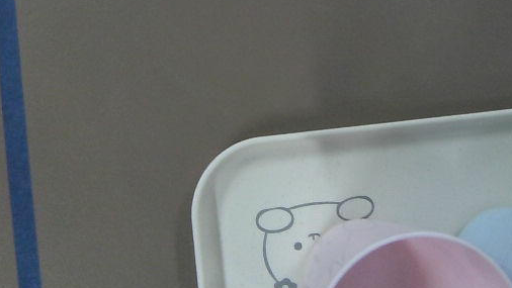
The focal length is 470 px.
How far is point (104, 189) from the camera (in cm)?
22.4
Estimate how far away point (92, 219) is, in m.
0.222
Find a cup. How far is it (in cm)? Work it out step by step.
Location: (373, 271)
Opposite edges: (305, 271), (502, 271)
Apparent size = 502 - 305 = 197 px
True size ≈ 9.2 cm
Depth = focal length · true size / apparent size = 470 · 9.2 / 197 = 21.9 cm
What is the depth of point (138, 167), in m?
0.227
